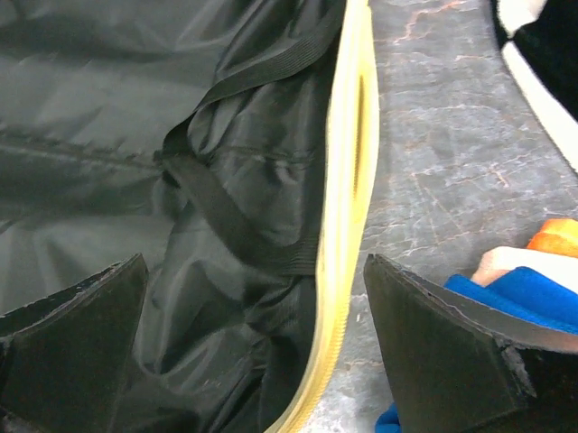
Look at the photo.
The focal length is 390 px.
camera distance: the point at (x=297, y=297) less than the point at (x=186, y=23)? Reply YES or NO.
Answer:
YES
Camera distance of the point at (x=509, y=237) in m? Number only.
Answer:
0.315
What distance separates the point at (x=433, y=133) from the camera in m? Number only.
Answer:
0.343
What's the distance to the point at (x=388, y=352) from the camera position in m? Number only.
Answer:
0.127
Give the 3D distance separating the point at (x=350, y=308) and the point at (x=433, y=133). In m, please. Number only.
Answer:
0.169
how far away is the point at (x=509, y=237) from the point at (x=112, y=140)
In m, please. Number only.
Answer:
0.323
